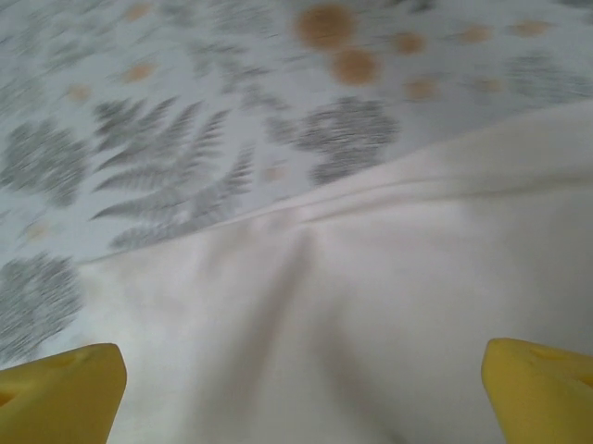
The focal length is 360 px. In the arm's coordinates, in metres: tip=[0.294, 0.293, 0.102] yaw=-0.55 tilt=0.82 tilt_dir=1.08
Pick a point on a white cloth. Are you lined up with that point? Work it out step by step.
White cloth: at (330, 316)
Going straight down, the gripper lands at: (314, 362)
Gap right in the picture ≈ 0.009 m
Gap up in the picture ≈ 0.021 m
Picture right, in the arm's axes = (cos(yaw), sin(yaw)) = (cos(-0.55), sin(-0.55)) = (0.853, -0.523)
Picture up, in the arm's axes = (-sin(yaw), cos(yaw)) = (0.523, 0.853)
Move = gap right × picture right + gap up × picture up = 0.009 × (0.853, -0.523) + 0.021 × (0.523, 0.853) = (0.019, 0.013) m
Goal = tip + move = (0.294, 0.293) + (0.019, 0.013) = (0.313, 0.306) m
Length of the move = √(0.019² + 0.013²) = 0.023 m
Lined up (within 0.02 m)? 0.023 ≥ 0.02, so no
